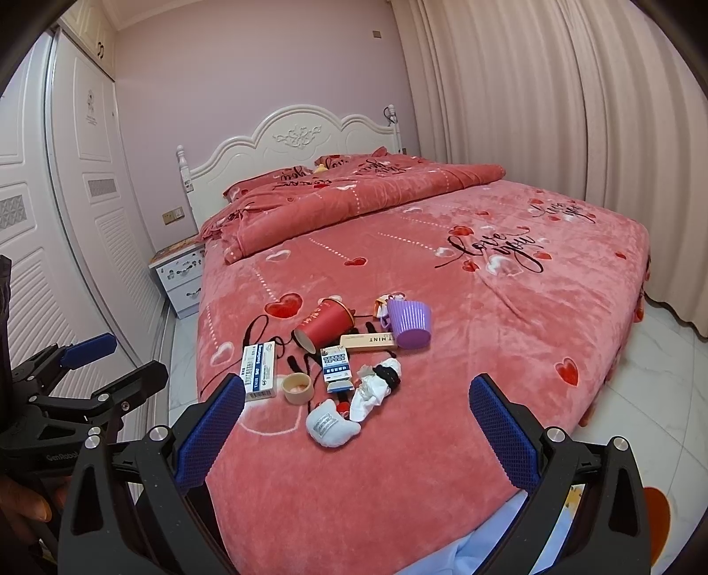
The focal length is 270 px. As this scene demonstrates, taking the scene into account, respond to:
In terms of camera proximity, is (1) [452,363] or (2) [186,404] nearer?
(1) [452,363]

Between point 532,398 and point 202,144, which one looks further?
point 202,144

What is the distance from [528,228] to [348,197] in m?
0.67

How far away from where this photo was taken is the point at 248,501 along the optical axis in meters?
0.22

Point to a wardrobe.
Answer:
[66,220]

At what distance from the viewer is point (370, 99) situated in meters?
1.91

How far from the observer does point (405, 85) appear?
1.96m

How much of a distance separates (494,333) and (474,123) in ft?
6.49

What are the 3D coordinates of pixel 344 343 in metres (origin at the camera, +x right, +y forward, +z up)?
(-0.014, 0.423, -0.067)

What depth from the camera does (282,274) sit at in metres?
0.72

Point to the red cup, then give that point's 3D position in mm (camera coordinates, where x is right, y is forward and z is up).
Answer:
(325, 325), at (-42, 419, -39)

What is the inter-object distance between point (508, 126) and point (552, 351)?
1.83 m

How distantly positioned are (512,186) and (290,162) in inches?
61.86

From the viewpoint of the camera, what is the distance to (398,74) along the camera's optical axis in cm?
187.8

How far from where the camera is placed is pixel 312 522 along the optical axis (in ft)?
0.67

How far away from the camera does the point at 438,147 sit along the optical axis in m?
2.03

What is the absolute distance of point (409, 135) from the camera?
222.4 centimetres

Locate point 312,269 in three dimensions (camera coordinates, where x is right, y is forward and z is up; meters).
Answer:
(-0.105, 0.713, 0.081)

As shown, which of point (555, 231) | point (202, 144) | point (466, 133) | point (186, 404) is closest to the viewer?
point (555, 231)
